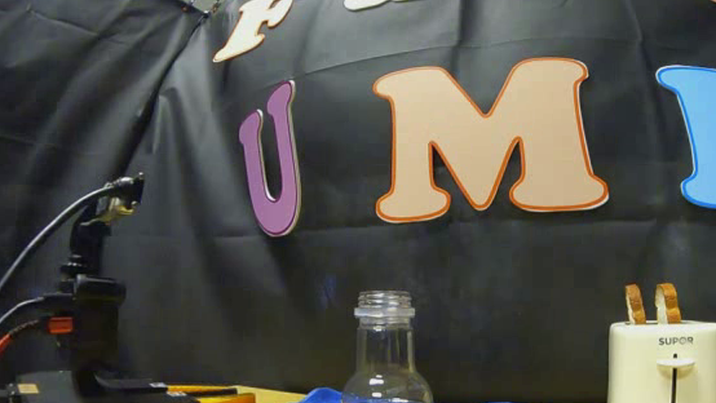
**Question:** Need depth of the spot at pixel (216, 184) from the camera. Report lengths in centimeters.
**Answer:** 90.6 centimeters.

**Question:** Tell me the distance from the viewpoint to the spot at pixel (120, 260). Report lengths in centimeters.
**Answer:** 83.7 centimeters.

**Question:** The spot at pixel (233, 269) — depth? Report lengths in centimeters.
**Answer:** 83.2 centimeters.

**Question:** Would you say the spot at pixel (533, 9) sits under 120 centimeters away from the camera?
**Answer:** Yes.

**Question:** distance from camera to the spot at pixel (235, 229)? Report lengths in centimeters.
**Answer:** 84.8 centimeters.

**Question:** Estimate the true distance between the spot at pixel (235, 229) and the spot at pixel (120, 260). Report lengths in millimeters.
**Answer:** 300 millimeters.

